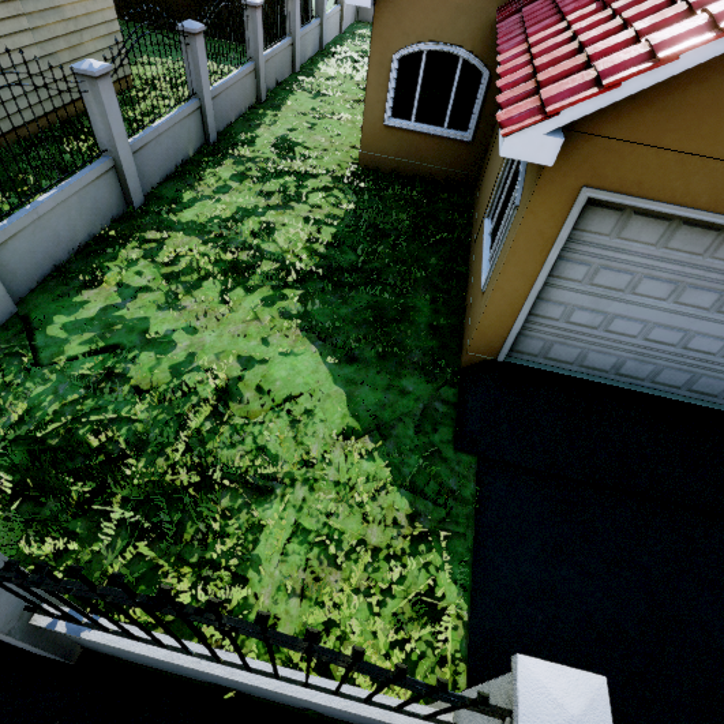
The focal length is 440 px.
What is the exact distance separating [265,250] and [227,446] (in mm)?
4099

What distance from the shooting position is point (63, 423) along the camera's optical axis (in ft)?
17.3

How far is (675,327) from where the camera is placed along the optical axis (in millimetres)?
5359

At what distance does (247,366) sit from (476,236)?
492 centimetres

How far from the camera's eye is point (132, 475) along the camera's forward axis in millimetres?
4861

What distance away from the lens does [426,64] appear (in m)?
8.96

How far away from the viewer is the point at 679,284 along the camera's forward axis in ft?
16.2

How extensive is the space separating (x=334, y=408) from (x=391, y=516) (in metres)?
1.58

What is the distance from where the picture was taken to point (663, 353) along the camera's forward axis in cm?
567

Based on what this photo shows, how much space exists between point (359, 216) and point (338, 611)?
291 inches

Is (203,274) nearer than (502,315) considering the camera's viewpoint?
No

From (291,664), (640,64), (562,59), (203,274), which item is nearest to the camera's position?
(640,64)

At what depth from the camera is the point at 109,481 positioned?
480 cm

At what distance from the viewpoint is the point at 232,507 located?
483 cm

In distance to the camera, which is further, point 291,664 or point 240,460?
point 240,460

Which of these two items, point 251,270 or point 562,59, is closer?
point 562,59

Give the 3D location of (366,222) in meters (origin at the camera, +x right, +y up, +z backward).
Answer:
(0.08, 2.80, -8.78)

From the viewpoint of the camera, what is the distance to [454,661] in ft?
13.5

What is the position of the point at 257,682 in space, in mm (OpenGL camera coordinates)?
(-717, -2183, -2978)

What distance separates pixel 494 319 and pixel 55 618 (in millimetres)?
5233

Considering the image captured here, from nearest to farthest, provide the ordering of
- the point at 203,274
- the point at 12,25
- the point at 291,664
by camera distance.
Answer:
the point at 291,664 → the point at 203,274 → the point at 12,25

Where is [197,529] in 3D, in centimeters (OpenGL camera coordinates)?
(-176, -178, -465)

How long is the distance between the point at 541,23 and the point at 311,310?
4.90 metres
